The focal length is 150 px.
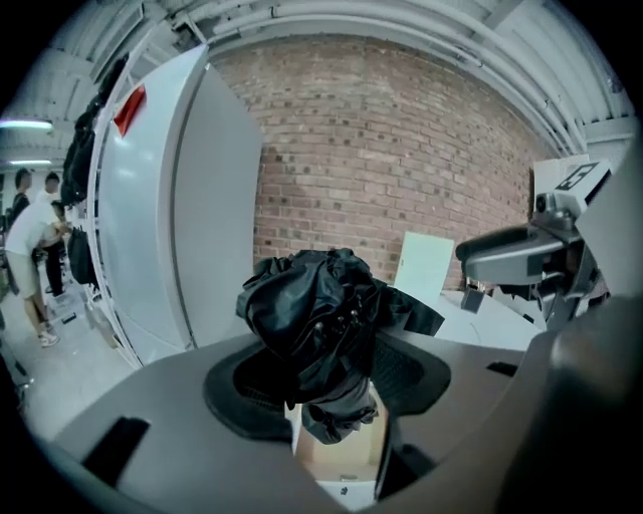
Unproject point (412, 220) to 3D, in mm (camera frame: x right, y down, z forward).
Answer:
(493, -187, 772)

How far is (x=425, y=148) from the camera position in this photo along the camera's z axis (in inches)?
26.62

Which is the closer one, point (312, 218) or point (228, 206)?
point (228, 206)

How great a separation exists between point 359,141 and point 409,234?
560 millimetres

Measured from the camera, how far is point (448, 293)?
79.2 centimetres

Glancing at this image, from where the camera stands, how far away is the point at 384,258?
0.826 meters

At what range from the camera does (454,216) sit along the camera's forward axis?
0.748 meters

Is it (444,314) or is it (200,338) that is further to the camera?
(444,314)

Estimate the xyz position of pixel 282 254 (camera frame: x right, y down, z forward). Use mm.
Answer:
(-234, 3, 854)

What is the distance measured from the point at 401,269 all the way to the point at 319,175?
646 mm

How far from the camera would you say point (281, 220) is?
814 mm

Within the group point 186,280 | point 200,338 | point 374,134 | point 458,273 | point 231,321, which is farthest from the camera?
point 458,273

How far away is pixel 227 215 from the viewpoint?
530 mm

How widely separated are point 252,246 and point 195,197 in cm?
46.1

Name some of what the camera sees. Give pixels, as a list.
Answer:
- grey cabinet [172, 202]

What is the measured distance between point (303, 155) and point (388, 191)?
0.492 metres

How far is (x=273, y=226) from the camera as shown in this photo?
823 millimetres

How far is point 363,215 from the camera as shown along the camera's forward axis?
0.784 metres
